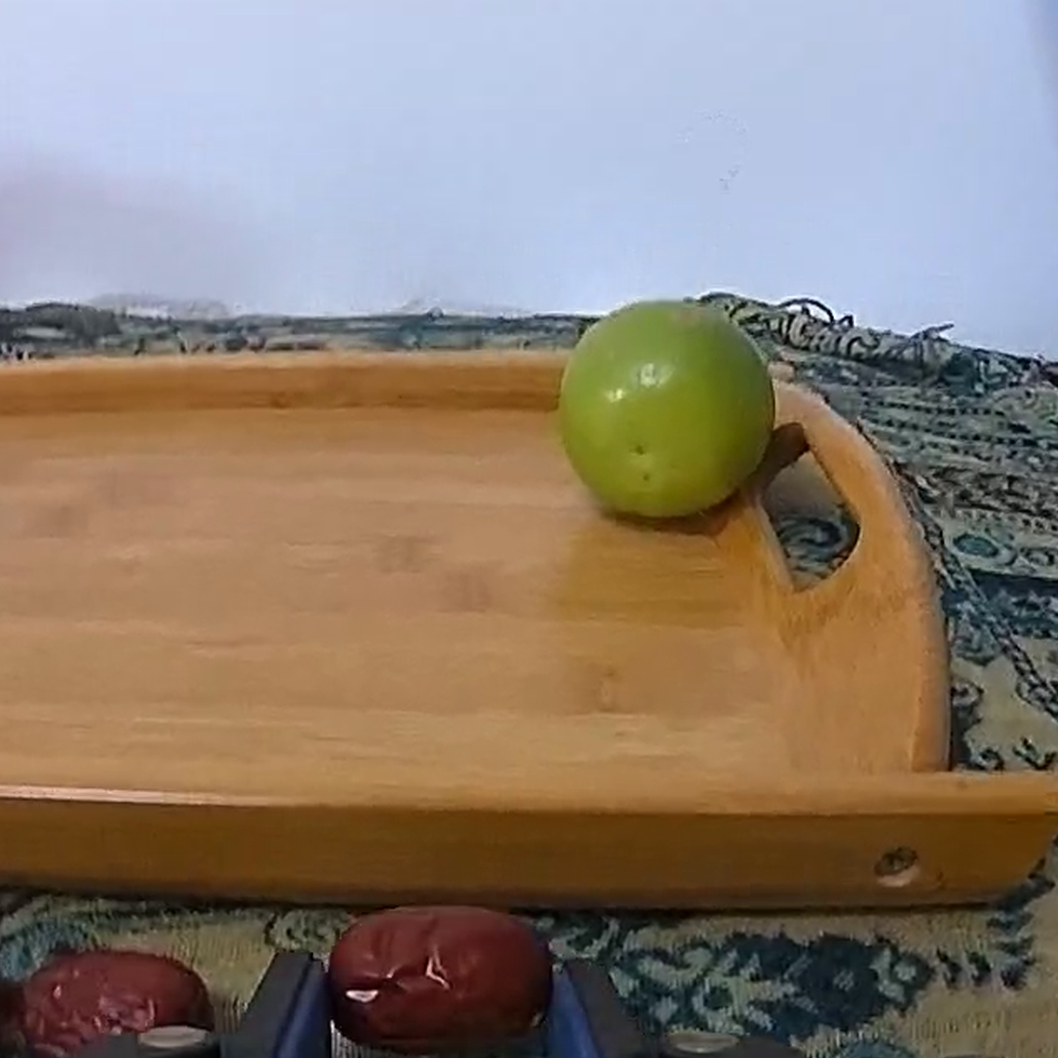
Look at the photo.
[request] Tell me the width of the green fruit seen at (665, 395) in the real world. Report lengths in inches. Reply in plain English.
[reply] Something like 2.2 inches.
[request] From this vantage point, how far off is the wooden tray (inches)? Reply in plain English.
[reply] It's about 11.2 inches away.
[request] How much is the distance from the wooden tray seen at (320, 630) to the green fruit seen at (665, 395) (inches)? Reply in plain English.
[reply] They're about 4.2 inches apart.
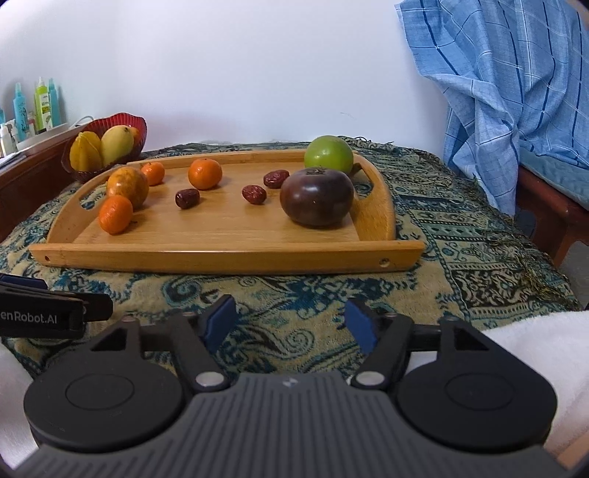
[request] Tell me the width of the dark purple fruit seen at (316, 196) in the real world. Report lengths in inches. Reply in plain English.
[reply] Something like 2.5 inches.
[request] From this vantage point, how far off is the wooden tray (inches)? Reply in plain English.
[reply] It's about 9.4 inches away.
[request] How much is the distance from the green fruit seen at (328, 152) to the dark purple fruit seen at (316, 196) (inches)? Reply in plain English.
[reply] They're about 3.8 inches apart.
